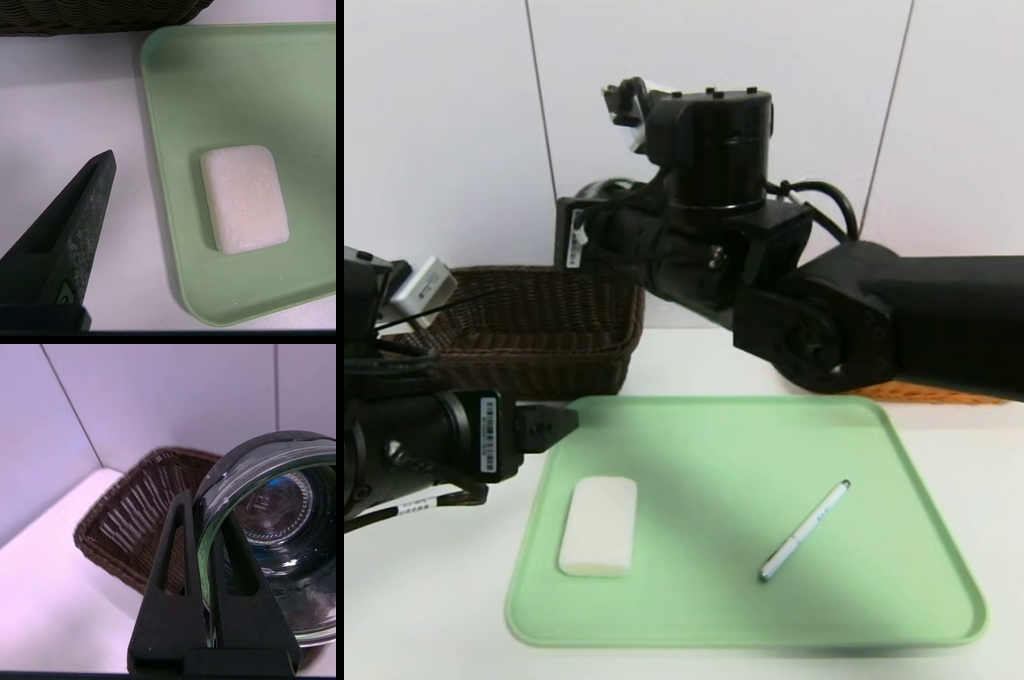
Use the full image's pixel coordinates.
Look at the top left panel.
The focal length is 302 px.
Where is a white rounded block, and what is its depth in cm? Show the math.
Pixel: (244, 198)
Edge pixels: (234, 147), (255, 249)
Apparent size = sqrt((255 - 234)^2 + (249 - 147)^2) = 104 px
Real size ≈ 8.5 cm
Distance from the camera = focal length * real size / apparent size = 302 * 8.5 / 104 = 24.7 cm
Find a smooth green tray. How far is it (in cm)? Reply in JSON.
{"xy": [324, 75], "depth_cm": 32.4}
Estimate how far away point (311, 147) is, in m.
0.299
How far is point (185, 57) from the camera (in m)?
0.293
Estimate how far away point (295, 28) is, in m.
0.328
